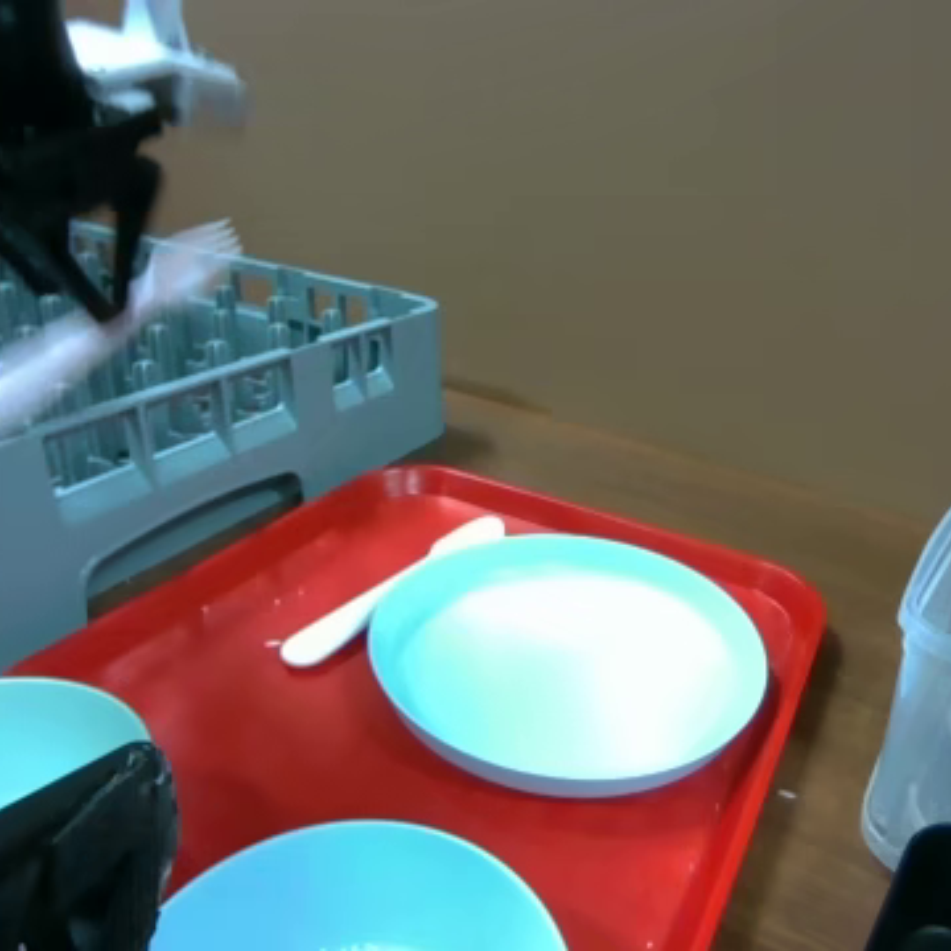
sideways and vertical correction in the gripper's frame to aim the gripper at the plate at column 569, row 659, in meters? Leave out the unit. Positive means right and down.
(-0.010, 0.182)
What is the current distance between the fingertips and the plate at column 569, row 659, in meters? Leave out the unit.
0.324
